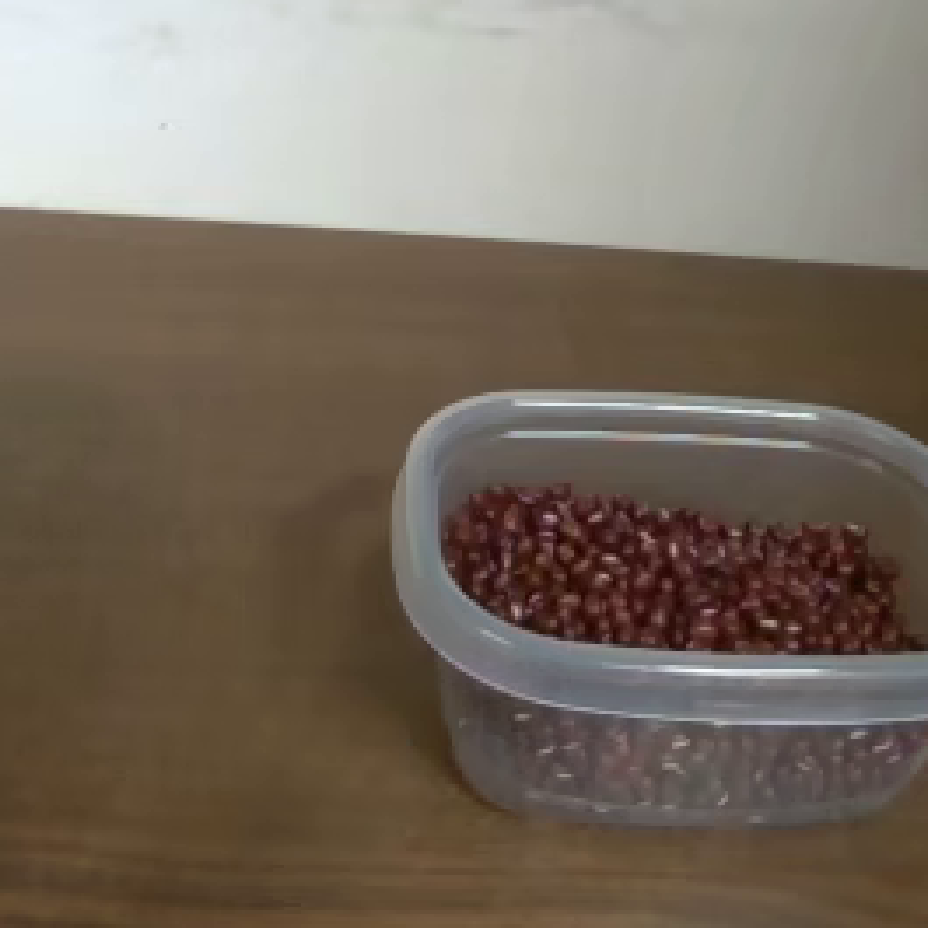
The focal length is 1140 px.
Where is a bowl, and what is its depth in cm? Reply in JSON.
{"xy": [646, 737], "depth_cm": 26.8}
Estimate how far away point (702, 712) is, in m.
0.25
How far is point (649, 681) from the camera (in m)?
0.25
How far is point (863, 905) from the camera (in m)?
0.28
